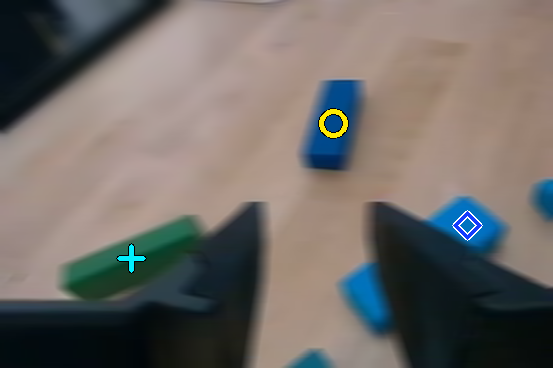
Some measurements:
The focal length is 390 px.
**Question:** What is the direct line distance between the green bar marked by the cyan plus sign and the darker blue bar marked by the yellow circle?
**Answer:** roughly 14.2 centimeters

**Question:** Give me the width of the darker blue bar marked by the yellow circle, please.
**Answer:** roughly 2.7 centimeters

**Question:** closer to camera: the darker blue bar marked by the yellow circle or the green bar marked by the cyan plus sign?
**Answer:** the green bar

